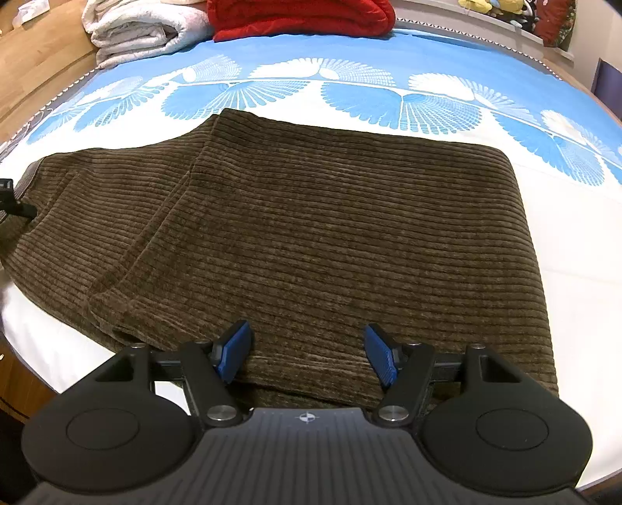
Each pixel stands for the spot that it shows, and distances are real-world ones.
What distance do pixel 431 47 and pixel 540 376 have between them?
91.3cm

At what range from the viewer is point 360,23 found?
2.057ft

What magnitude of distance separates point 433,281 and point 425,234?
4.2 centimetres

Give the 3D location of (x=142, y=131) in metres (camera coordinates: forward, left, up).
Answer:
(0.388, 0.276, 0.216)

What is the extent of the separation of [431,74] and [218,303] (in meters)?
0.63

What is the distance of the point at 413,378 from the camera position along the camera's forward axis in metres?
0.07

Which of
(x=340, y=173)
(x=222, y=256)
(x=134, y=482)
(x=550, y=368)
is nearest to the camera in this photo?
(x=134, y=482)

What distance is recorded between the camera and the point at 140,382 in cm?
6.6

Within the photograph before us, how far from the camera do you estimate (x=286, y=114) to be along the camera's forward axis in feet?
1.27

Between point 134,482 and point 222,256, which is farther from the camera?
point 222,256

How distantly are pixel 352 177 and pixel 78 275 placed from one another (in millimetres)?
267

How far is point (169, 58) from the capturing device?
65.7 centimetres

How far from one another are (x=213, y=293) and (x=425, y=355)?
14.9 centimetres

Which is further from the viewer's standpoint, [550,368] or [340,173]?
[340,173]

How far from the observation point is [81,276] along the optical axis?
0.669 ft

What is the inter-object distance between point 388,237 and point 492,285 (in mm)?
86

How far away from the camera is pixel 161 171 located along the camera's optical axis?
274mm

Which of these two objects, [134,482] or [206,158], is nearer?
[134,482]

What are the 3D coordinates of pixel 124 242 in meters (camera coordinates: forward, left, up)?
(0.225, 0.167, 0.018)

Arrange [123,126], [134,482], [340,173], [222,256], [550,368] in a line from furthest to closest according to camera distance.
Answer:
[123,126] > [340,173] > [222,256] > [550,368] > [134,482]

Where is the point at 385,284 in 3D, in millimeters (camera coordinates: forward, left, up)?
(190, -50, -15)

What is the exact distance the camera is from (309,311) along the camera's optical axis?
18.4cm

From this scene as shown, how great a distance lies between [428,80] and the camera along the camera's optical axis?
0.48 meters
